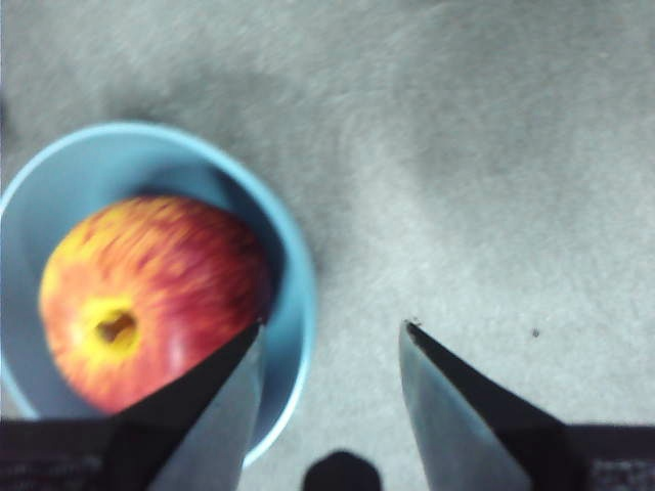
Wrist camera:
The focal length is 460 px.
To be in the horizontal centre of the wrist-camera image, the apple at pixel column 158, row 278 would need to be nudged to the right.
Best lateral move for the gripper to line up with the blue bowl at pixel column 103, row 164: left.
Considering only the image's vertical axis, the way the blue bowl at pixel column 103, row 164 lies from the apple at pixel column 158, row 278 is up.
